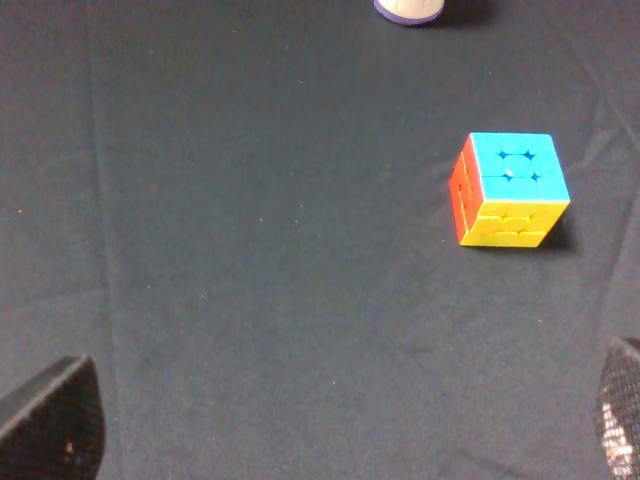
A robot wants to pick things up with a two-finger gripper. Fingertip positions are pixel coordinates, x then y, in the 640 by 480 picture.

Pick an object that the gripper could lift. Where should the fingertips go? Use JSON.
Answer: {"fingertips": [[458, 148], [529, 246]]}

